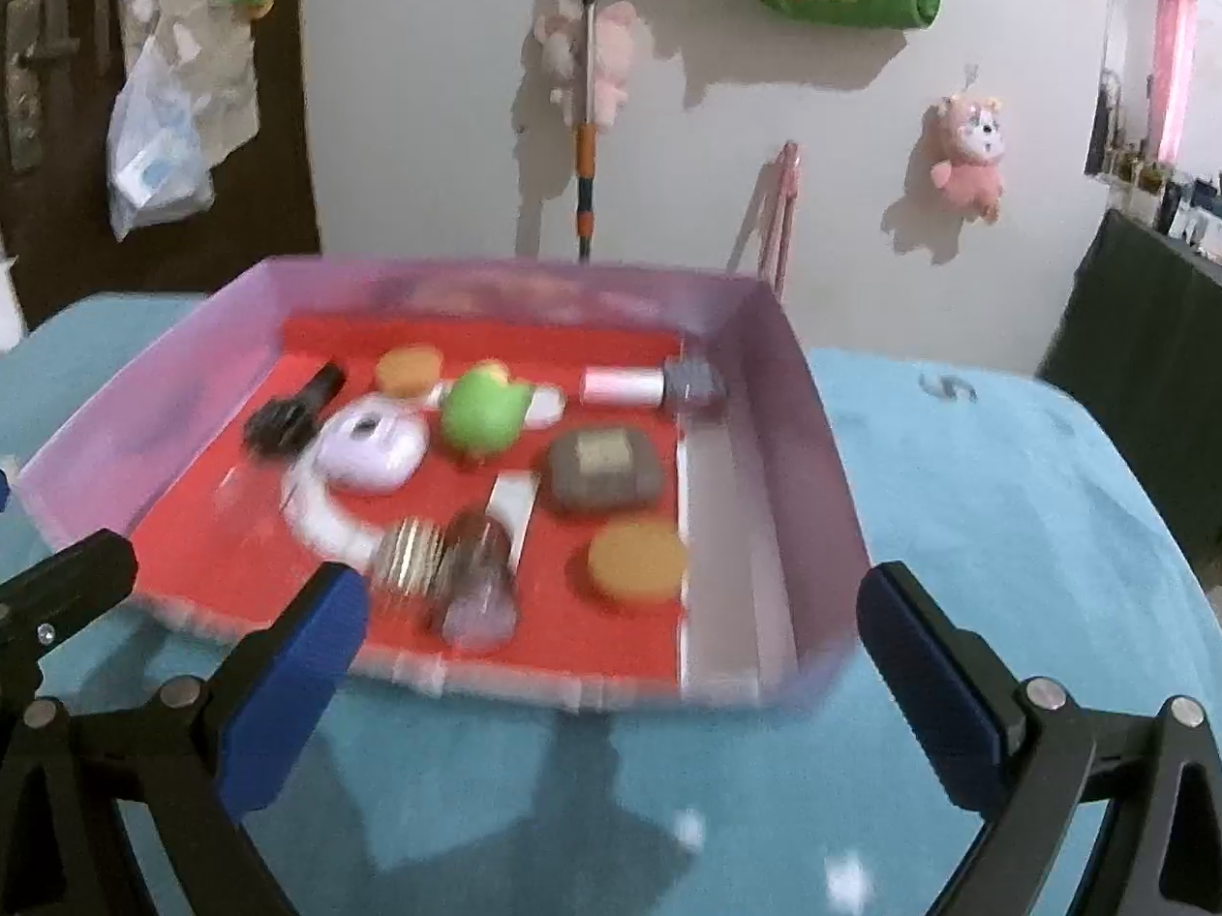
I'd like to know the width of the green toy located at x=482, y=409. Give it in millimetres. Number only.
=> 39
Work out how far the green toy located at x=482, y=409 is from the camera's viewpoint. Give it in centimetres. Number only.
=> 27.1
